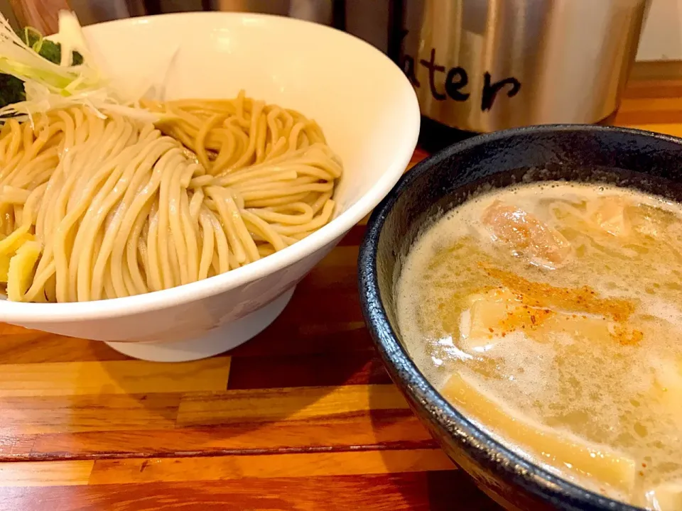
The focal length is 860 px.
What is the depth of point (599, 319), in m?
0.314
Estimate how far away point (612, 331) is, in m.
0.309
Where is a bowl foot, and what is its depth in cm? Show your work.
Location: (209, 340)
Opposite edges: (116, 350), (290, 299)
Apparent size = √((290 − 116)² + (350 − 299)²) = 181 px
Actual size ≈ 7.5 cm
Depth = focal length × actual size / apparent size = 860 × 7.5 / 181 = 35.6 cm
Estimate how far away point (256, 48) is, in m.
0.429
